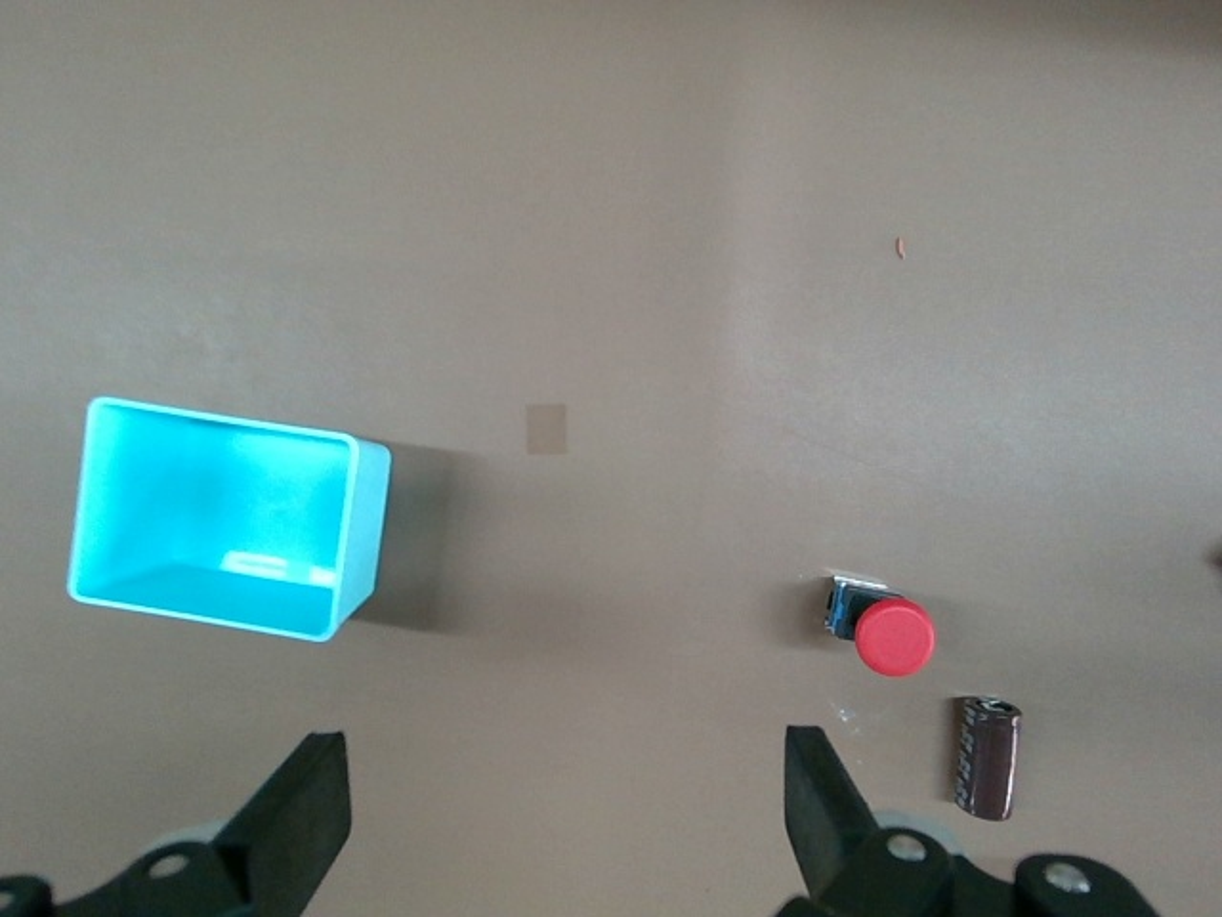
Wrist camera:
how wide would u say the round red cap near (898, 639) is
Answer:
1.5 inches
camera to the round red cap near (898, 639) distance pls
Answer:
14.1 inches
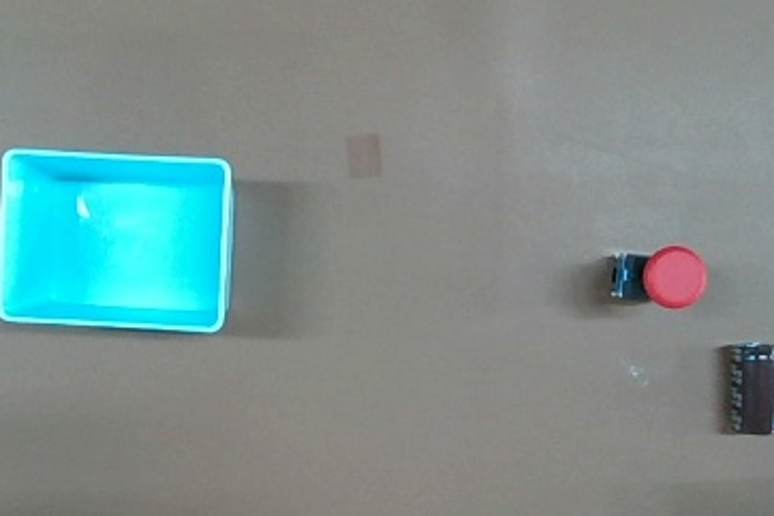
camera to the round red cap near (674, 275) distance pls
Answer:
20.0 inches
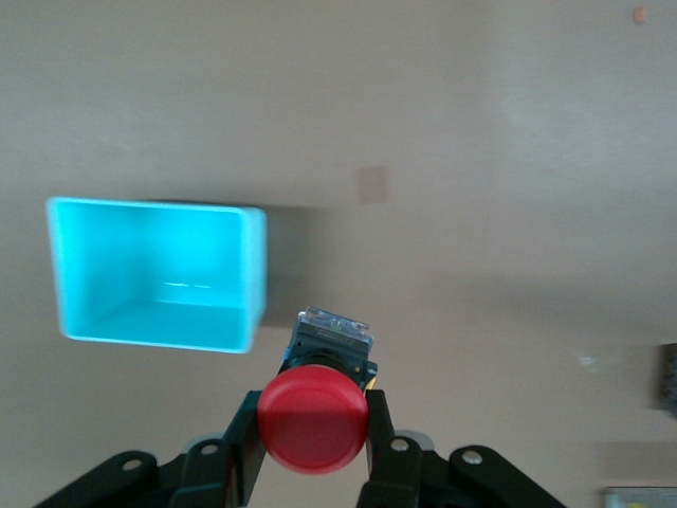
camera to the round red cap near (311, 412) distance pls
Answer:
5.3 inches
